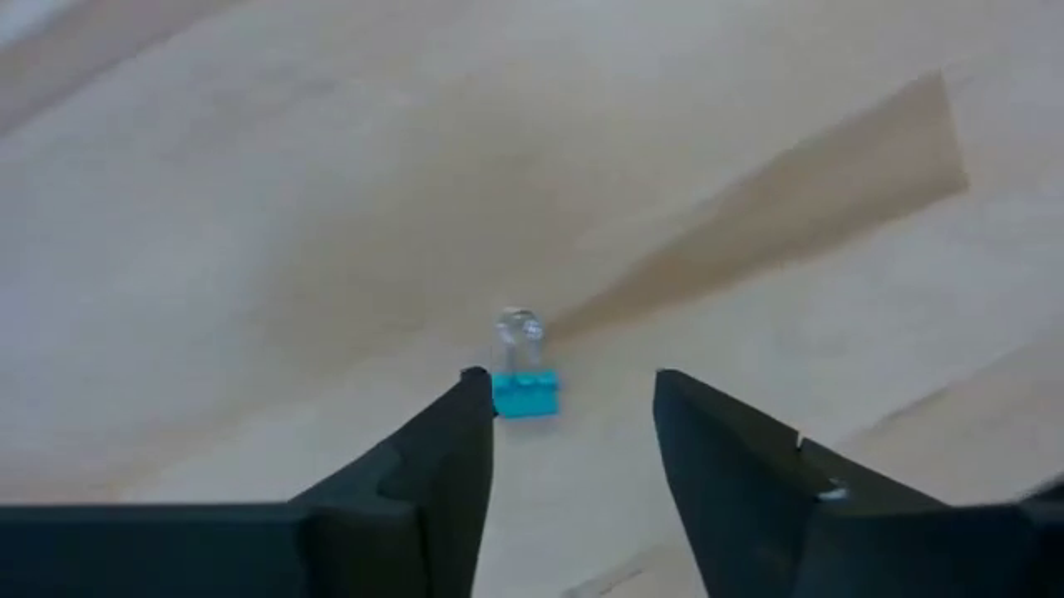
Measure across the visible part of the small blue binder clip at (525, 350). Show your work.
True span ~ 2.7 cm
Edges: (525, 309), (525, 416)
Span in the image = 416 - 309 = 107 px
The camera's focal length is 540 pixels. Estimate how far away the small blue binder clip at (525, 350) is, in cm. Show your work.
Depth = focal length * true span / span in the image = 540 * 2.7 / 107 = 13.6 cm
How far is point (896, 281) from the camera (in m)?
0.144
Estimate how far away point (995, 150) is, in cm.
13.7
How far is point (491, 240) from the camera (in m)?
0.128
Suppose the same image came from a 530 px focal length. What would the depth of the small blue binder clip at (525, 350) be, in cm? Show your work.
Depth = focal length * true span / span in the image = 530 * 2.7 / 107 = 13.4 cm
